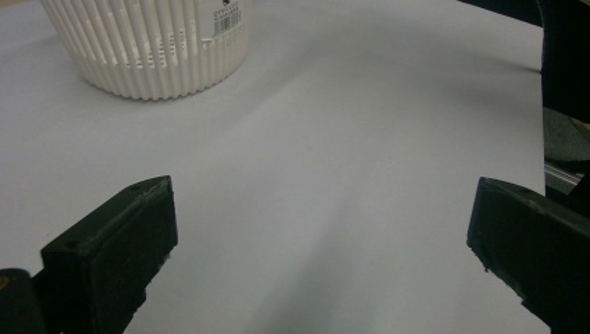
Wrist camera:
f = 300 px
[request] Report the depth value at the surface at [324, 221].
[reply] 190 millimetres
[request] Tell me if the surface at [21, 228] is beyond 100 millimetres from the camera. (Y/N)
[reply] Y
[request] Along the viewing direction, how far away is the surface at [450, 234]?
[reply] 196 millimetres
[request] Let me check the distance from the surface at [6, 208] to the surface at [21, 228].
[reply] 19 millimetres
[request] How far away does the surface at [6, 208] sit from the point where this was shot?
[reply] 169 millimetres
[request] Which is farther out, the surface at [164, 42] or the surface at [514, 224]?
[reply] the surface at [164, 42]
